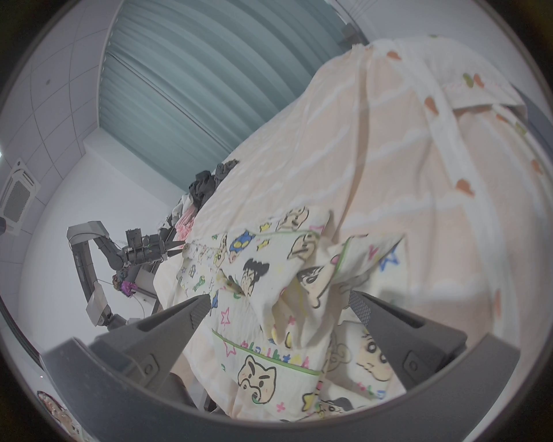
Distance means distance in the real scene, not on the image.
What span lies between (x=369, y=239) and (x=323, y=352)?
99mm

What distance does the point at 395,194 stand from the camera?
118 mm

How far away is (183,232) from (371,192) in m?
0.946

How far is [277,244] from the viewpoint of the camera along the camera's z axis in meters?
0.166

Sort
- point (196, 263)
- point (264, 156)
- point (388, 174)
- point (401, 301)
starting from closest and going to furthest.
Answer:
point (401, 301), point (388, 174), point (196, 263), point (264, 156)

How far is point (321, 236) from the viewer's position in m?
0.156

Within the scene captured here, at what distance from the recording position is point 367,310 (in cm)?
6.8

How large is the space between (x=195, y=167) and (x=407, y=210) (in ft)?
8.496

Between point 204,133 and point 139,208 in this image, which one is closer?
point 204,133

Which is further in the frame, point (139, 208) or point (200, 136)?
point (139, 208)

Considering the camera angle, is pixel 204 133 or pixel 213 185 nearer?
pixel 213 185

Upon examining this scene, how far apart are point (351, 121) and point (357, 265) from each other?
186 mm

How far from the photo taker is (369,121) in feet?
0.477

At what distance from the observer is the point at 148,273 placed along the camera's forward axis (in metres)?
2.031

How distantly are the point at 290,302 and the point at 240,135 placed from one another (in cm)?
182.1

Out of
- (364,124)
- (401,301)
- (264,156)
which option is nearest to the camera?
(401,301)

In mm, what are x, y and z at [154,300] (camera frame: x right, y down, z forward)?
(-2251, 1474, 2073)

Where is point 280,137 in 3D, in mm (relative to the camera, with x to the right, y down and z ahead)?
(13, -285, 468)

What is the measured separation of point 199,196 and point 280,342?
3.100 ft

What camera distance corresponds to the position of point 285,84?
1013 mm

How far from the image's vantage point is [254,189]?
0.388 meters

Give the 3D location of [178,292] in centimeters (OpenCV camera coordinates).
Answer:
(-33.1, 24.3, 42.0)

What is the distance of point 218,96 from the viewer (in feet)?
3.830
